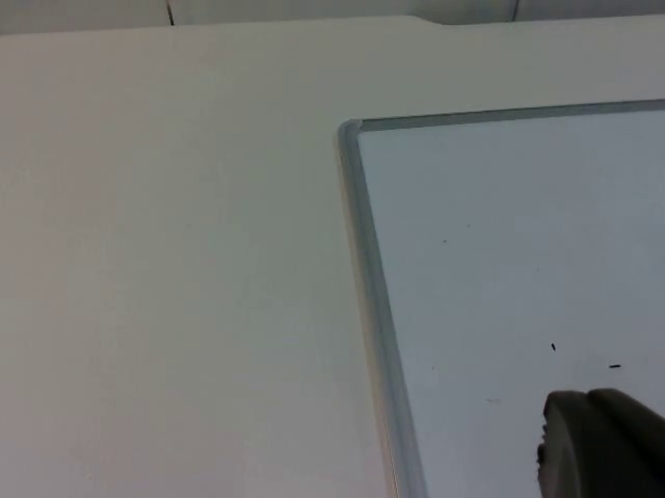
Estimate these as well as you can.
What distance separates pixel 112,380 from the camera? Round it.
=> It's roughly 42 centimetres from the lens.
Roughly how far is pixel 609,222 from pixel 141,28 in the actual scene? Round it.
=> Just about 52 centimetres.
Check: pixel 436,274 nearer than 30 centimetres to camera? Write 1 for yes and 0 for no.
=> 0
